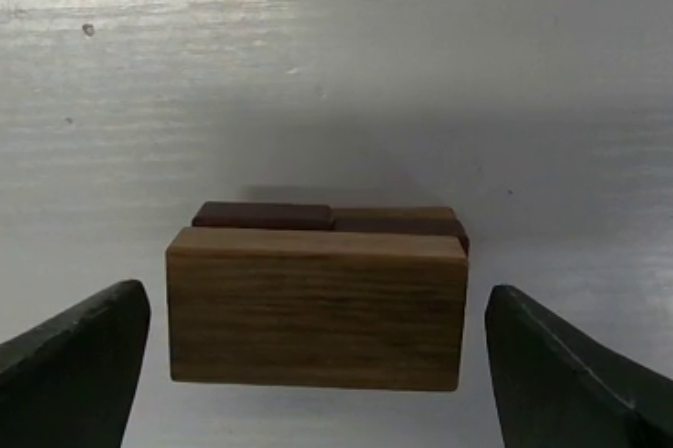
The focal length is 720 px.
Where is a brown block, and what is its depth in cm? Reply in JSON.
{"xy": [275, 308], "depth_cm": 14.3}
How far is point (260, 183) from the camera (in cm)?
18.1
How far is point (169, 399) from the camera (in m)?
0.200
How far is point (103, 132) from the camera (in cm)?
17.9
